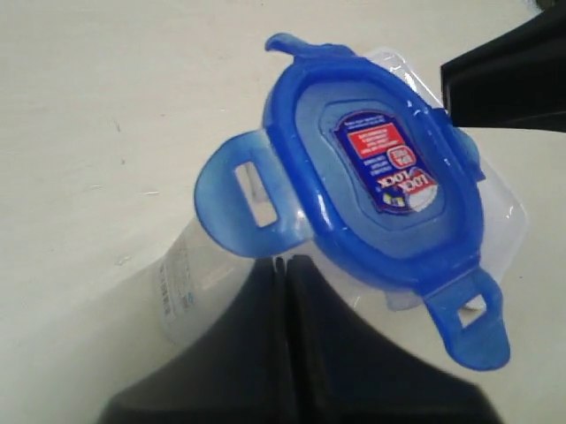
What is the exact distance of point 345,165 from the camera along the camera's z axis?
140mm

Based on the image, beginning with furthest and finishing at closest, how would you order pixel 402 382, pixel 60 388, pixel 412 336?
pixel 412 336 > pixel 60 388 > pixel 402 382

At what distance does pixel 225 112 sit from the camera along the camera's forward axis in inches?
13.89

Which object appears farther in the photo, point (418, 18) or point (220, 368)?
point (418, 18)

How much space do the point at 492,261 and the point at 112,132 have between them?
369 millimetres

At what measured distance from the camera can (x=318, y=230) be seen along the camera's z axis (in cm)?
12.6

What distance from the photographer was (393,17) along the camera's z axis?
1.856 ft

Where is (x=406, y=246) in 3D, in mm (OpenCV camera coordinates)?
(39, 17, 137)

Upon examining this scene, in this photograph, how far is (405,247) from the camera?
0.447 ft

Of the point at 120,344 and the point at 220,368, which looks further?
the point at 120,344

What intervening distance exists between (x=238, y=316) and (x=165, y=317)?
0.574ft

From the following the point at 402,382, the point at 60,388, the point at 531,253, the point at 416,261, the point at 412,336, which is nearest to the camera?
the point at 402,382

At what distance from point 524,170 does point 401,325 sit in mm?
329

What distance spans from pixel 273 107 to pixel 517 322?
0.39 m

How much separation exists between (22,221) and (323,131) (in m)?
0.19

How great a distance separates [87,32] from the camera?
32.2 centimetres

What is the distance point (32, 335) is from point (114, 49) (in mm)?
208

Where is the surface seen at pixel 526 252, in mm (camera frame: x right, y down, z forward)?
(266, 65, 476)

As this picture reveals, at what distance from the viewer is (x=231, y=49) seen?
1.278 feet

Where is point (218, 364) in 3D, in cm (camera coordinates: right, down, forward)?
(-1.0, 2.7, 6.9)

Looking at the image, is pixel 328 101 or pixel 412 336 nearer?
pixel 328 101

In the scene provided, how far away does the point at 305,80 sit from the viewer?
146mm

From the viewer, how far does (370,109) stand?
15.8cm
